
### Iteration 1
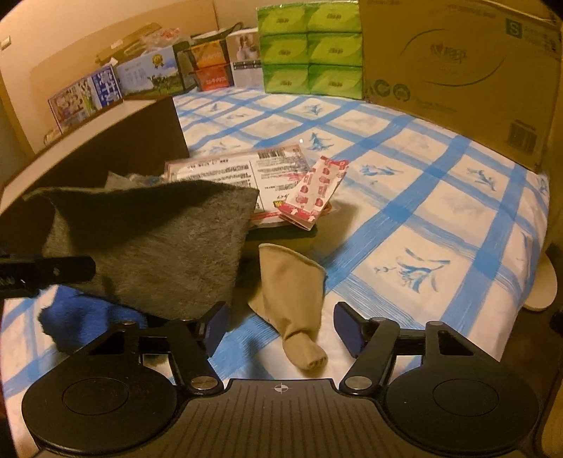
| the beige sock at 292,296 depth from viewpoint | 179 mm |
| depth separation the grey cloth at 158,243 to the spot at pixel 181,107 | 476 mm |

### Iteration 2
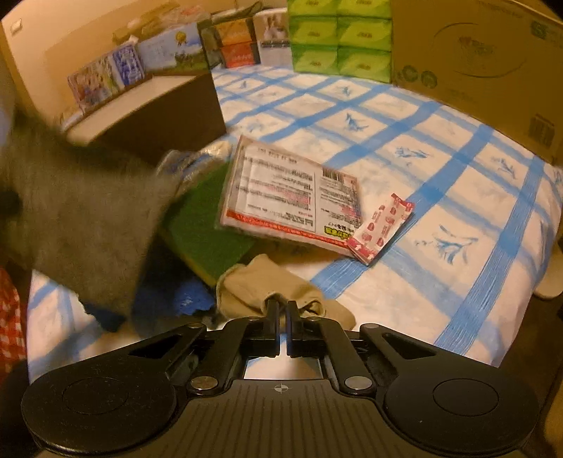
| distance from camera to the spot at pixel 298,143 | 368 mm |
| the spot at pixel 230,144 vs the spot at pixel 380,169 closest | The spot at pixel 380,169 |
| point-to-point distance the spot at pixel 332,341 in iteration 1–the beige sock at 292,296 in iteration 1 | 48 mm |
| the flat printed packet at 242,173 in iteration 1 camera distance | 240 mm |
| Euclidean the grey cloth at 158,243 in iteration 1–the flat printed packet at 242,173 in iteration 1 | 104 mm |
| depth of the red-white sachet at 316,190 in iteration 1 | 214 mm |
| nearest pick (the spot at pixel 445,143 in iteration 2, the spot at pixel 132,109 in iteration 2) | The spot at pixel 445,143 in iteration 2 |
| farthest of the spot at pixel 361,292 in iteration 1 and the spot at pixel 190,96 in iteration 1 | The spot at pixel 190,96 in iteration 1 |
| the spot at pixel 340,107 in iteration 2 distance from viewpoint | 430 mm |
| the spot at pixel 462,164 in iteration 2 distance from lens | 296 mm |
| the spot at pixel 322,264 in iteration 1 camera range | 235 mm |
